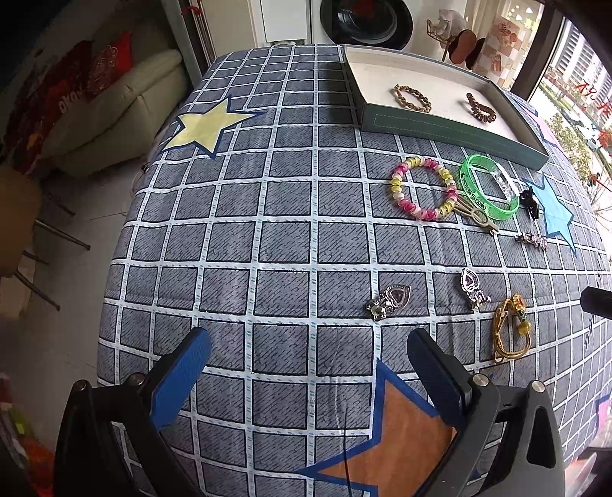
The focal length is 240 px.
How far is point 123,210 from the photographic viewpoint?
879mm

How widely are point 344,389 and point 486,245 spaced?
0.17 meters

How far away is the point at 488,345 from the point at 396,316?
0.09 metres

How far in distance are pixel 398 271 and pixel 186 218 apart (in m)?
0.18

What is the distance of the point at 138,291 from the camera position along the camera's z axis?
0.548ft

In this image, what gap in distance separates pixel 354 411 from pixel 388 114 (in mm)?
254

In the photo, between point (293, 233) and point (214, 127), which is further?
point (214, 127)

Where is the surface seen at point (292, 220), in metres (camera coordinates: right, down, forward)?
(-0.012, -0.032, 0.182)

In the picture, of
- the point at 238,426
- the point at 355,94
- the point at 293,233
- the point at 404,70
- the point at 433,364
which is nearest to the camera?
the point at 433,364

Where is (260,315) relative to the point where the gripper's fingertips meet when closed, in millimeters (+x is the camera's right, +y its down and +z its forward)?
(-33, 3, 26)

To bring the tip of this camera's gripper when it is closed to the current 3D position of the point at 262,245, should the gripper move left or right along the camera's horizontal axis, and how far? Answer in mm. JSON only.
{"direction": "left", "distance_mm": 34}

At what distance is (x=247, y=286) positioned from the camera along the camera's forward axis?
165 millimetres

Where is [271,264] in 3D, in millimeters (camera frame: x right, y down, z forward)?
(-27, 2, 170)

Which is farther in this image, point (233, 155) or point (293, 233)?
point (233, 155)

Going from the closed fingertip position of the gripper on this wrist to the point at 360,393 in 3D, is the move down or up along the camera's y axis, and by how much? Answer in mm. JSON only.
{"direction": "down", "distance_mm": 53}

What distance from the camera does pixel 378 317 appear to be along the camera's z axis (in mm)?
151

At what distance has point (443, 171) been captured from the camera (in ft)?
0.61

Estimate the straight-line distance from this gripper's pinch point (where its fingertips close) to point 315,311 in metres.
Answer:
0.03

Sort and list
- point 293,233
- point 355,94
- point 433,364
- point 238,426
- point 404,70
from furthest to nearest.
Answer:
1. point 404,70
2. point 355,94
3. point 293,233
4. point 238,426
5. point 433,364

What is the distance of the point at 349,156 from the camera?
8.01 inches

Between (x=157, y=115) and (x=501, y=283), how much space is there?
1.26m

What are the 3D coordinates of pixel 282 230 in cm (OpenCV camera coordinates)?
(-2.0, -2.4, 18.0)

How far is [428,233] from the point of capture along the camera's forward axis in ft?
0.57

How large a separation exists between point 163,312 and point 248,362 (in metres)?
0.08

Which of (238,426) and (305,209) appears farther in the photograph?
(305,209)

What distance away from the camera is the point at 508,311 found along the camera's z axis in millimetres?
147

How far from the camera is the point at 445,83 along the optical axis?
26.5 centimetres
